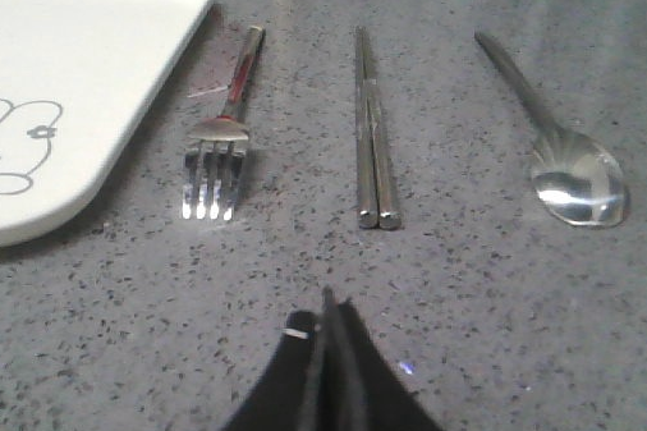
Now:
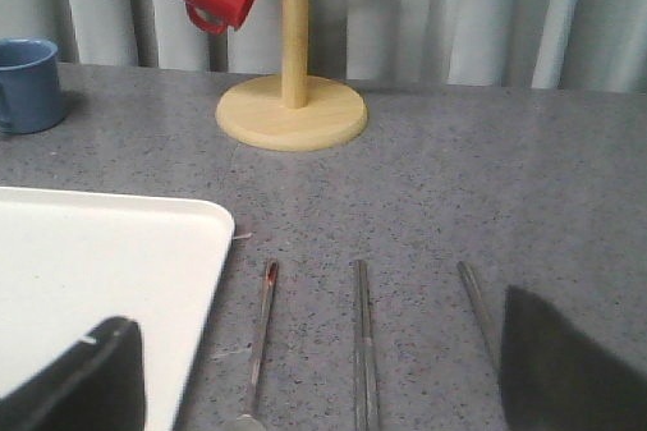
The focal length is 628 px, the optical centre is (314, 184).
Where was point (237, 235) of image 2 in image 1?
[217, 8]
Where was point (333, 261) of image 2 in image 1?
[329, 31]
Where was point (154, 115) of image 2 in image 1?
out of view
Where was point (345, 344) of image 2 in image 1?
[344, 88]
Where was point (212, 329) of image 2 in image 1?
[186, 73]
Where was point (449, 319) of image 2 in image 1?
[466, 72]
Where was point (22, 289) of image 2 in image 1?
out of view
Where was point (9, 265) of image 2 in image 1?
out of view
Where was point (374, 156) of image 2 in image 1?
out of view
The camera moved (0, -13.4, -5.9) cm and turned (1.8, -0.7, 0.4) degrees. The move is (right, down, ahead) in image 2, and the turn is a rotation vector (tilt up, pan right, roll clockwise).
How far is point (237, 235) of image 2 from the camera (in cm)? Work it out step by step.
Match in image 1: (217, 8)
Lens distortion: small
Without the rotation = (217, 8) rotated by (-1.8, 0.7, -0.4) degrees = (224, 30)
Shift in y = 30 - 235 = -205 px
Pixels from centre = 30 - 184 = -154 px
Depth = (focal length * move down - pixels from centre * move ahead) / shift = (628 * (-13.4) - (-154) * (-5.9)) / (-205) = (-8415.2 - 908.6) / (-205) = -9323.8 / (-205) = 45.5 cm
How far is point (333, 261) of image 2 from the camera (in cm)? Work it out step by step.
Match in image 1: (329, 31)
Lens distortion: small
Without the rotation = (329, 31) rotated by (-1.8, 0.7, -0.4) degrees = (336, 52)
Shift in y = 52 - 261 = -209 px
Pixels from centre = 52 - 184 = -132 px
Depth = (focal length * move down - pixels from centre * move ahead) / shift = (628 * (-13.4) - (-132) * (-5.9)) / (-209) = (-8415.2 - 778.8) / (-209) = -9194 / (-209) = 44.0 cm
